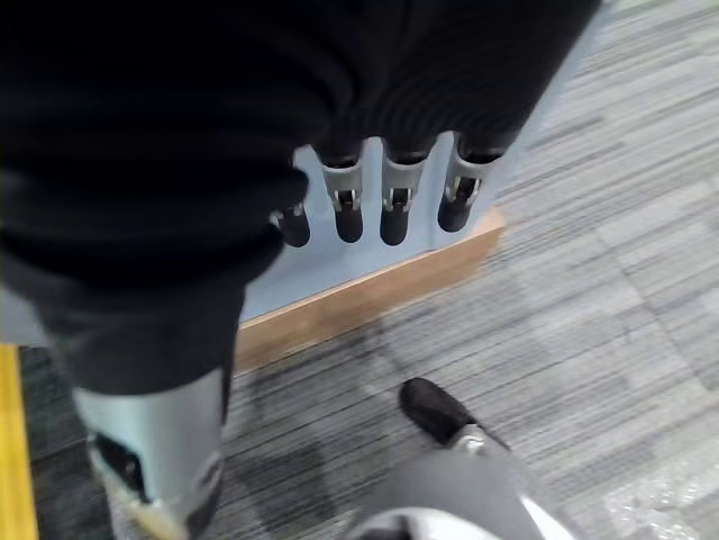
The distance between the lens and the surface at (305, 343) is 626 mm.
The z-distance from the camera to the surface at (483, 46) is 61 mm.
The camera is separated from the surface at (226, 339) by 80 mm.
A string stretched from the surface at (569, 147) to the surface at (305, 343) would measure 683 mm.
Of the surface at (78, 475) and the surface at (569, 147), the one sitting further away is the surface at (569, 147).
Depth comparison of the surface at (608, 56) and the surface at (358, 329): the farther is the surface at (608, 56).
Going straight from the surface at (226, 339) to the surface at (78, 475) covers 731 mm.
